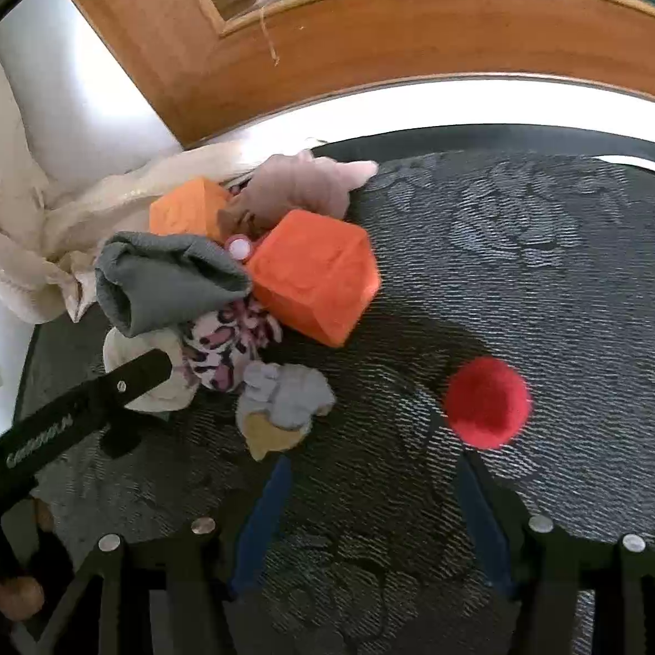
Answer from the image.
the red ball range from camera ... 14.0 cm
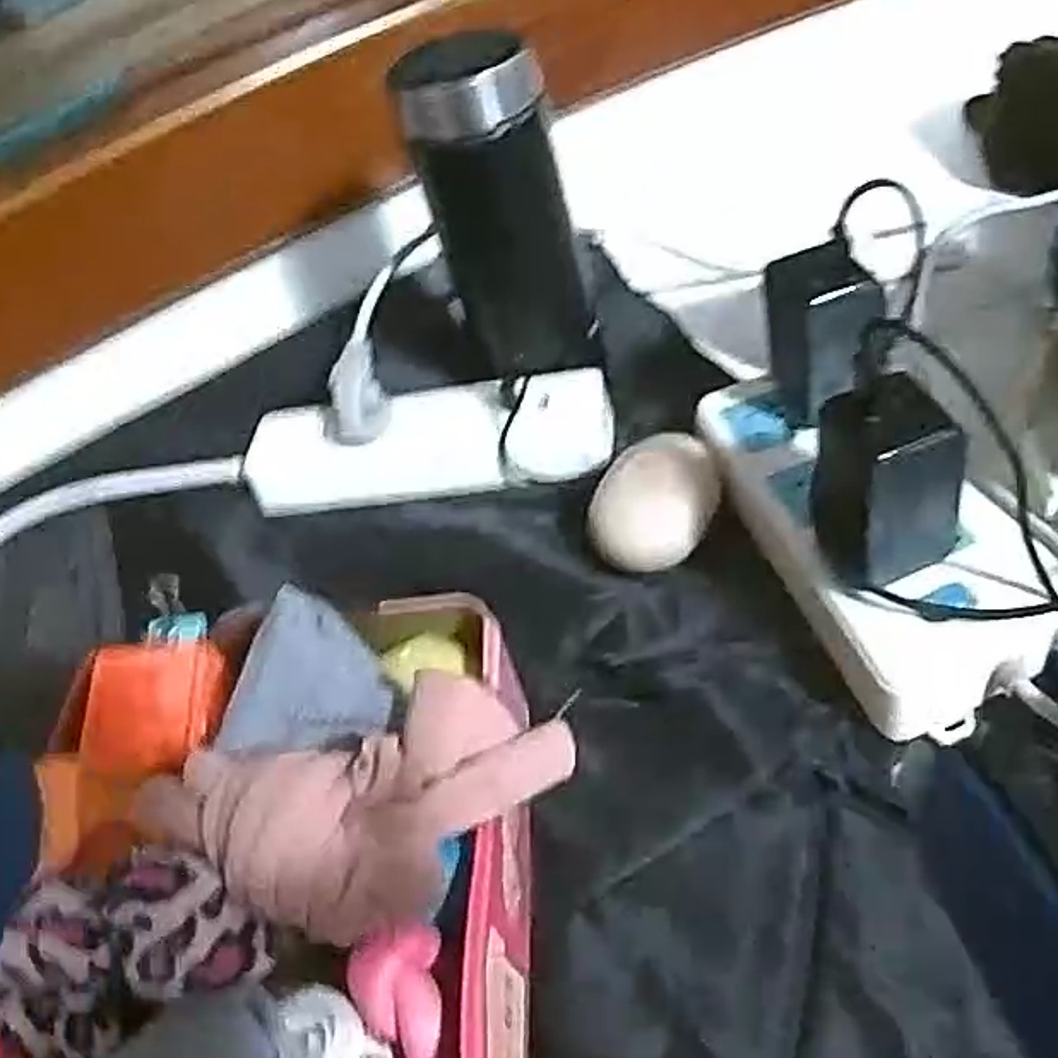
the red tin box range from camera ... 28.7 cm
